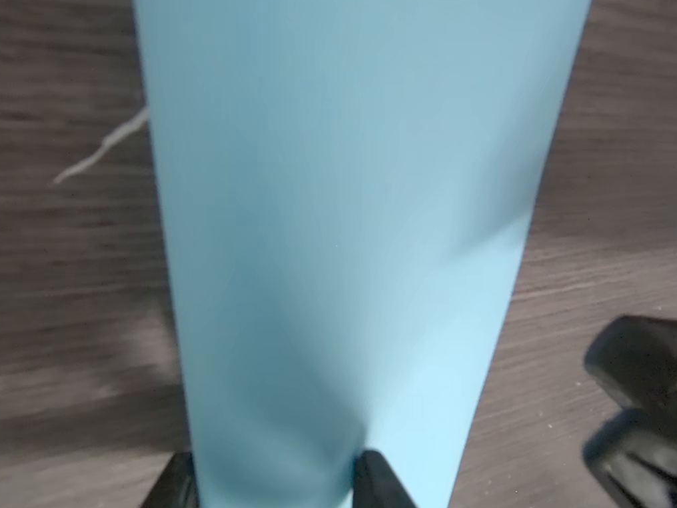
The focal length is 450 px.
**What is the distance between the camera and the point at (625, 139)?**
Approximately 12.3 centimeters.

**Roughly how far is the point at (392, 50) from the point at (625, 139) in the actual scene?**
Close to 7.8 centimeters.

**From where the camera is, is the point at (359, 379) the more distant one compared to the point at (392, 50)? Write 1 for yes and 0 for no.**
1

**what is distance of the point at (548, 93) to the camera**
The depth is 10.0 centimeters.

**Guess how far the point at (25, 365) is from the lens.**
The depth is 7.2 centimeters.

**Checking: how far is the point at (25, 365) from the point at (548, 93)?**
Around 11.4 centimeters.

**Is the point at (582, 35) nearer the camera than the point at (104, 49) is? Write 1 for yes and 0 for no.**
0

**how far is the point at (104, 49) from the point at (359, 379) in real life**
approx 8.1 centimeters

